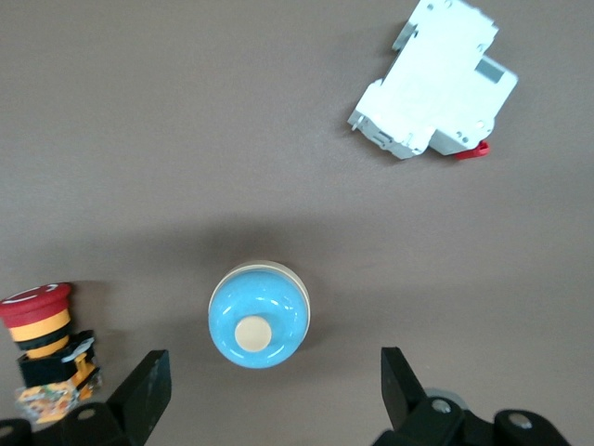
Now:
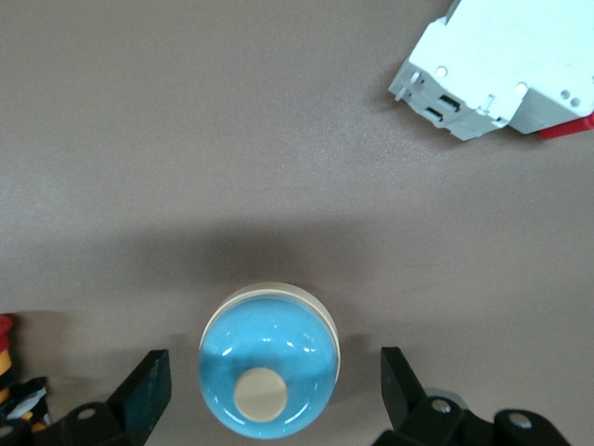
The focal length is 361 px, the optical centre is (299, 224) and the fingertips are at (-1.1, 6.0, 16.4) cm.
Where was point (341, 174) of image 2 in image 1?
[312, 182]
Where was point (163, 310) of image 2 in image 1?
[181, 281]
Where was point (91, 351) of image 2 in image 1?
[127, 311]
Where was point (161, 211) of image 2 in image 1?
[180, 208]
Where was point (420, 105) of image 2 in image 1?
[369, 134]
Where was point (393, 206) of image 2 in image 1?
[351, 206]
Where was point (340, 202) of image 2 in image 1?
[311, 202]
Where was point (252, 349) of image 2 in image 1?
[247, 304]
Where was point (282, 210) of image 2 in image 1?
[269, 208]
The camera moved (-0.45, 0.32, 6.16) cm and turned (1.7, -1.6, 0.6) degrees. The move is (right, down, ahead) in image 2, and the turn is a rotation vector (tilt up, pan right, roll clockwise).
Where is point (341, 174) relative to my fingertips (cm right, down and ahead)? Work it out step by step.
In image 1: (312, 182)
Lens distortion: small
With the camera's turn undone = (312, 182) rotated by (-1.7, 1.6, -0.6) degrees = (322, 193)
Parallax in x = 322 − 341 = -19 px
Pixels from centre = 322 − 299 = 23 px
Depth = (focal length × move right − pixels from centre × move ahead) ÷ parallax = (361 × (-0.45) − 23 × 6.16) ÷ (-19) = (-162.45 − 141.68) ÷ (-19) = -304.13 ÷ (-19) = 16.0 cm
Right of the camera = (x − centre x) × depth ÷ focal length = (341 − 299) × 16.0 ÷ 361 = 1.9 cm
Down from the camera = (y − centre y) × depth ÷ focal length = (174 − 224) × 16.0 ÷ 361 = -2.2 cm
Offset = (right, down, depth) − fingertips = (1.9, -2.2, 16.0) − (-1.1, 6.0, 16.4) = (3.0, -8.2, -0.4) cm
Is that point where the fingertips would close? no
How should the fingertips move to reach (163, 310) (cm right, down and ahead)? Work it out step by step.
In image 1: (181, 281)
Lens distortion: small
With the camera's turn undone = (181, 281) rotated by (-1.7, 1.6, -0.6) degrees = (192, 293)
Parallax in x = 192 − 163 = 29 px
Pixels from centre = 192 − 299 = -107 px
Depth = (focal length × move right − pixels from centre × move ahead) ÷ parallax = (361 × (-0.45) − (-107) × 6.16) ÷ 29 = (-162.45 − (-659.12)) ÷ 29 = 496.67 ÷ 29 = 17.1 cm
Right of the camera = (x − centre x) × depth ÷ focal length = (163 − 299) × 17.1 ÷ 361 = -6.4 cm
Down from the camera = (y − centre y) × depth ÷ focal length = (310 − 224) × 17.1 ÷ 361 = 4.1 cm
Offset = (right, down, depth) − fingertips = (-6.4, 4.1, 17.1) − (-1.1, 6.0, 16.4) = (-5.3, -1.9, 0.7) cm
Is that point where the fingertips would close? no
